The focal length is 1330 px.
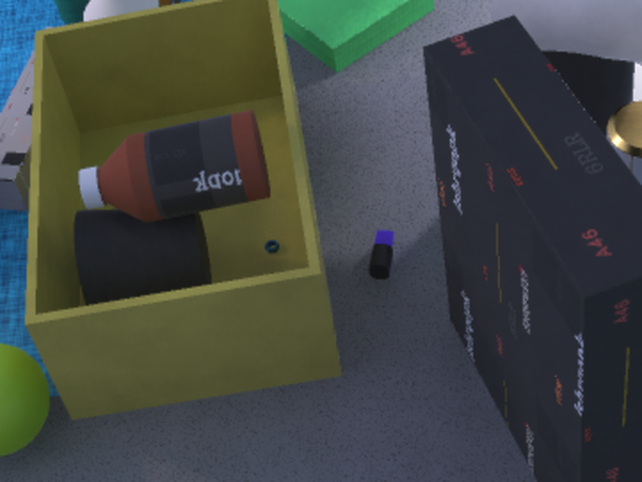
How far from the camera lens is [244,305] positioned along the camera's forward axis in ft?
2.92

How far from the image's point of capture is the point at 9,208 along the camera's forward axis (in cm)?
111.1

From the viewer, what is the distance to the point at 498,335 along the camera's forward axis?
0.85 m

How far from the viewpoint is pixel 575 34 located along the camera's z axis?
3.076ft

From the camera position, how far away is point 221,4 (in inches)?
41.99

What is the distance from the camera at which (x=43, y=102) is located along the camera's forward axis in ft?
3.36

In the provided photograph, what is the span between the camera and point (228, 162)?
0.93 m

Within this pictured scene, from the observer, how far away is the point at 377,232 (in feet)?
3.38

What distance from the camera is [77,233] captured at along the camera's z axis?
0.96 metres
